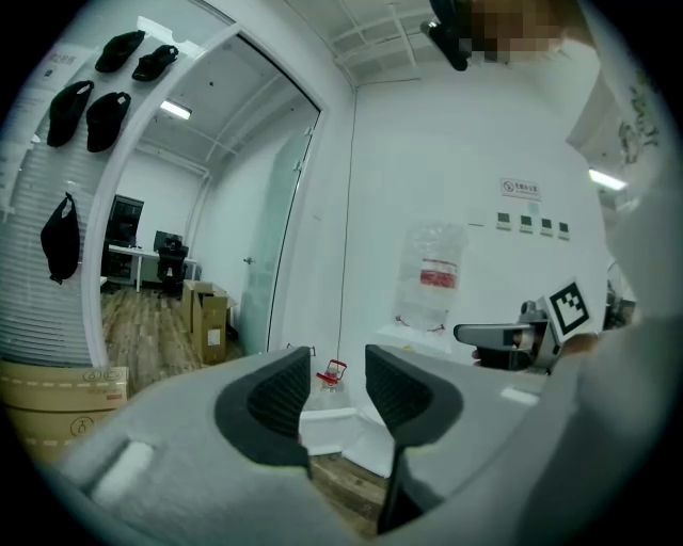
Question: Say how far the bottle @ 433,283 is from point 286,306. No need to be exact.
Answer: About 0.86 meters.

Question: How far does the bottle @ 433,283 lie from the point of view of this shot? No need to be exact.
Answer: I'd say 0.56 meters.

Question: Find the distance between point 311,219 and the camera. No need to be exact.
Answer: About 1.09 meters.

